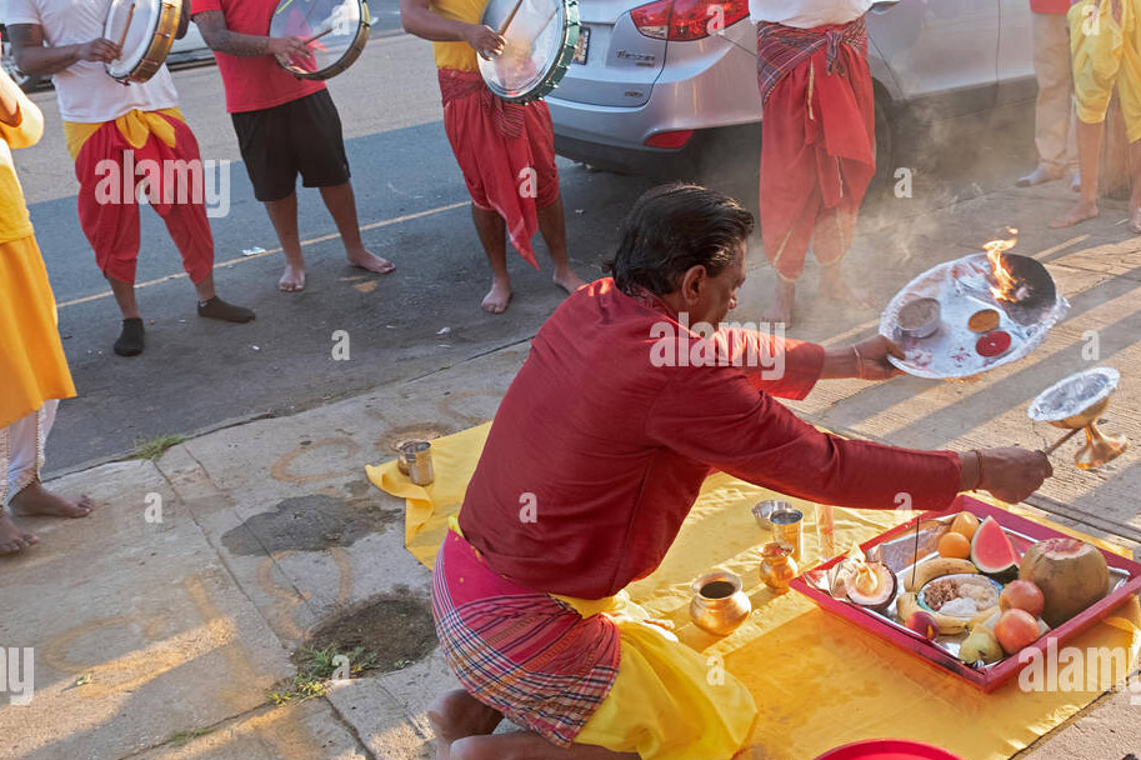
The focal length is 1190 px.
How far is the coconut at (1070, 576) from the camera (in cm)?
320.7
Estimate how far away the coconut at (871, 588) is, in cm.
336.7
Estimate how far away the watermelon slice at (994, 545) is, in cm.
343.2
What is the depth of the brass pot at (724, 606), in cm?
336.3
